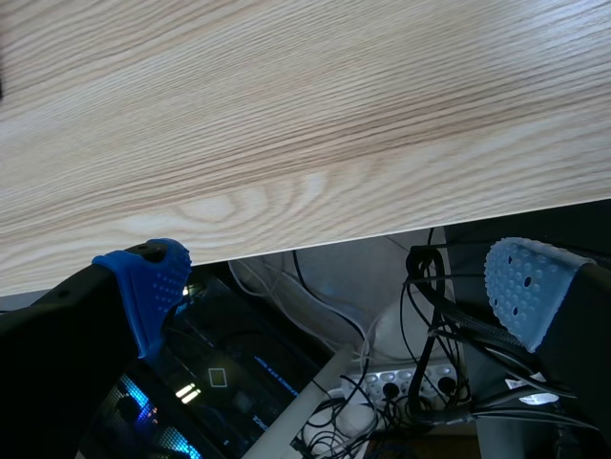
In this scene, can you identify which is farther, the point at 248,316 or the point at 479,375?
the point at 248,316

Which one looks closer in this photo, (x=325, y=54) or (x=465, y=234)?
(x=325, y=54)

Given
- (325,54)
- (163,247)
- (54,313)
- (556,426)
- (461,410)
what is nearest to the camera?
(54,313)

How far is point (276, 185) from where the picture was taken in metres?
0.18

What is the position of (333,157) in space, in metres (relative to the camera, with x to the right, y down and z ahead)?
(0.012, -0.037, 0.173)

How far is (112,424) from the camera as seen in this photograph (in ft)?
1.98

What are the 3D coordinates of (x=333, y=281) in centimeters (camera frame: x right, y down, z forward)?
(6.5, 11.3, 95.8)

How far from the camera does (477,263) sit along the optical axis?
1.171 feet

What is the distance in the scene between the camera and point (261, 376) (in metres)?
0.81

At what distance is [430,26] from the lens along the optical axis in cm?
15.4

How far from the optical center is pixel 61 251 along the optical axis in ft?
0.81

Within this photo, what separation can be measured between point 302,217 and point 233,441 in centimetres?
65.8

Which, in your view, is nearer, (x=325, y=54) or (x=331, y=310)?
(x=325, y=54)

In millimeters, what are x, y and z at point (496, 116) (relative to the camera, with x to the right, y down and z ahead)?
(74, -48, 147)

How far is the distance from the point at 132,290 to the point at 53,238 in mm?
207

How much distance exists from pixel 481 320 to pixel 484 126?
0.831 ft

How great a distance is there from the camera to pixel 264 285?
102.1 cm

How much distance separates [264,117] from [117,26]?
115 mm

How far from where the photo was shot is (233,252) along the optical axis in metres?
0.20

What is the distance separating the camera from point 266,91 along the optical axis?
0.18 metres

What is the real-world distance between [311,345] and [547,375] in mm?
654

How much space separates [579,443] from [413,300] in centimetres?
55.2

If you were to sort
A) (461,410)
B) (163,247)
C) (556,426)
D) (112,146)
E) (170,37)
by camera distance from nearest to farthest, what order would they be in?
(163,247), (170,37), (112,146), (556,426), (461,410)
